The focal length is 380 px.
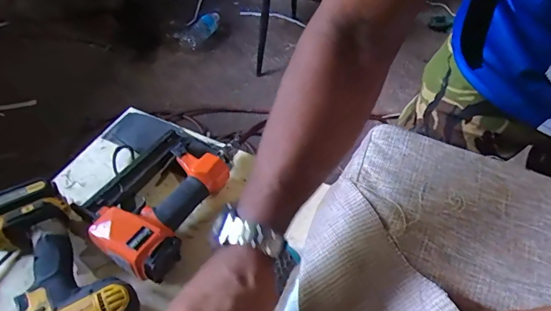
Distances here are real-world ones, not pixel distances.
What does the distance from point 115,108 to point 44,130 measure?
25.6 cm

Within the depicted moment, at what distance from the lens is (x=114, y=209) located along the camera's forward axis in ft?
1.635

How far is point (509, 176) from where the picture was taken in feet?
1.563

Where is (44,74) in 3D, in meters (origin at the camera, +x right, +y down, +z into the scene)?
(-0.818, -0.288, 1.359)

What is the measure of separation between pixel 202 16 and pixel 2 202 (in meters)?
1.352

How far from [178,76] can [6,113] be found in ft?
1.988

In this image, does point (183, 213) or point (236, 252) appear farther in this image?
point (183, 213)

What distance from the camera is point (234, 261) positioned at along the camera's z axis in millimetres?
303

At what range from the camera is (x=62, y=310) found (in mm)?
419

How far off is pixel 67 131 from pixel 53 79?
223 millimetres

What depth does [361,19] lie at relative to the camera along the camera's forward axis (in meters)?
0.313

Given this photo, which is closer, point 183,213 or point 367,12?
point 367,12

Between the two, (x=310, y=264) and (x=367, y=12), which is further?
(x=310, y=264)

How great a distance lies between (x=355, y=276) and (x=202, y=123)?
1.010m

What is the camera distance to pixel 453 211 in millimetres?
438

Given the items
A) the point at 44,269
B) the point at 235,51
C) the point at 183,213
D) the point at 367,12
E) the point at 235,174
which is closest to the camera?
the point at 367,12

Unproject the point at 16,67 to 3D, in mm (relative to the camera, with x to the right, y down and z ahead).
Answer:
(-895, -302, 1322)

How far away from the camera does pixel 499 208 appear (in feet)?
1.462

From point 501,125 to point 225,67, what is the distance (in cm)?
111.5

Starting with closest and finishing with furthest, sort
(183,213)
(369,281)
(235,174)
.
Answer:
(369,281), (183,213), (235,174)

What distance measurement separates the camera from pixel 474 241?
41.3 centimetres

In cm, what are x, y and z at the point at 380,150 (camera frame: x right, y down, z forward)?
(13.7, -0.6, 49.7)

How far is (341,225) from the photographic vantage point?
0.424m
